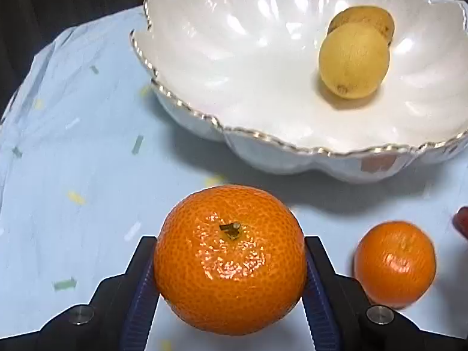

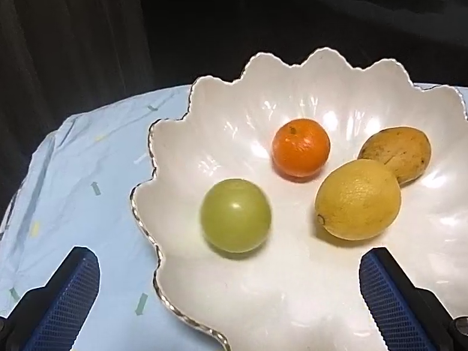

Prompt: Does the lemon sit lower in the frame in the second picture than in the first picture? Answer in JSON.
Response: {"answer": "yes"}

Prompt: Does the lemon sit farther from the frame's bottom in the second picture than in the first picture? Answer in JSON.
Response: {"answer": "no"}

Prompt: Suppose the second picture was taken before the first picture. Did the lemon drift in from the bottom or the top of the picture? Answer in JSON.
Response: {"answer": "the bottom"}

